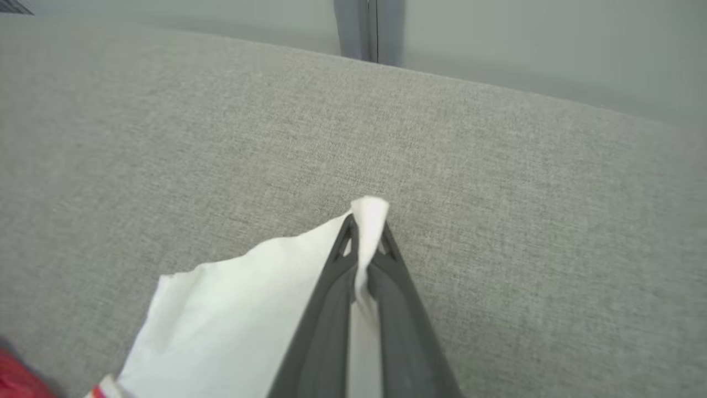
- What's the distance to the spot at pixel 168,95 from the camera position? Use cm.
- 17.0 cm
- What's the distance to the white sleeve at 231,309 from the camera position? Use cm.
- 11.3 cm
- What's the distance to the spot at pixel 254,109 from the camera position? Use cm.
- 16.3 cm
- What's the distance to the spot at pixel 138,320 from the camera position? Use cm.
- 12.1 cm
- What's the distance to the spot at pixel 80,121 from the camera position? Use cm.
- 16.3 cm
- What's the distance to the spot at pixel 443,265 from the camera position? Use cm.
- 12.5 cm
